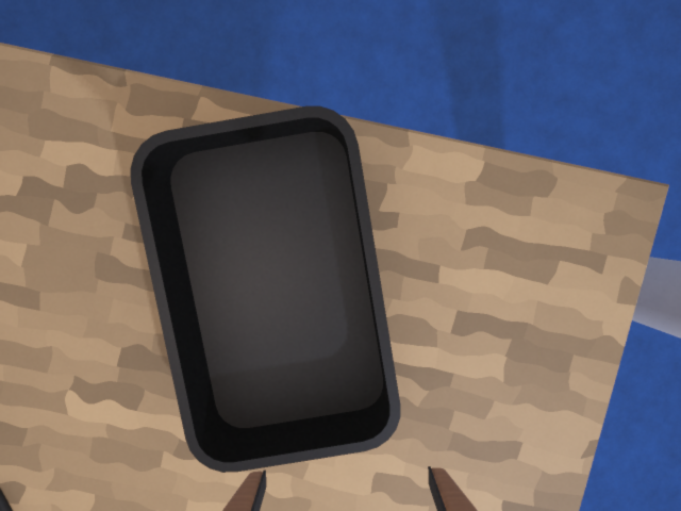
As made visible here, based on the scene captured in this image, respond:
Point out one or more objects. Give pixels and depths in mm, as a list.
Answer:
- tray [267,287]: 278 mm

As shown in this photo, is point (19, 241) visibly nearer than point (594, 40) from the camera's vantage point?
Yes

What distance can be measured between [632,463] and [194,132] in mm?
1517

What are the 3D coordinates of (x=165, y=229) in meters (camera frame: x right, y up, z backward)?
(-0.102, 0.015, -0.252)

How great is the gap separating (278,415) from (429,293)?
0.419ft

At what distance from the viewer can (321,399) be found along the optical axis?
0.935 ft

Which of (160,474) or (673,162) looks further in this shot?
(673,162)

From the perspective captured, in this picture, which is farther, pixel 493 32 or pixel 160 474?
pixel 493 32

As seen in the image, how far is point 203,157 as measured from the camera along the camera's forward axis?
270mm

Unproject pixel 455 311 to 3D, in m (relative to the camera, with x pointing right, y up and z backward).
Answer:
(0.075, -0.036, -0.282)

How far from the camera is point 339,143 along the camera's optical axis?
26.9 centimetres

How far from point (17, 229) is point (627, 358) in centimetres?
140.9

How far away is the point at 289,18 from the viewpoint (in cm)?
112.7

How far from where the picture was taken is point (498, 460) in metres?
0.29

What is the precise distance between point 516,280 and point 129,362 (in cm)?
25.9

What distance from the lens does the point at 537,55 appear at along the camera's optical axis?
3.726 ft

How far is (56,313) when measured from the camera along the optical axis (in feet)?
0.93

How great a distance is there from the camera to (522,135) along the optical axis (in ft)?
3.79
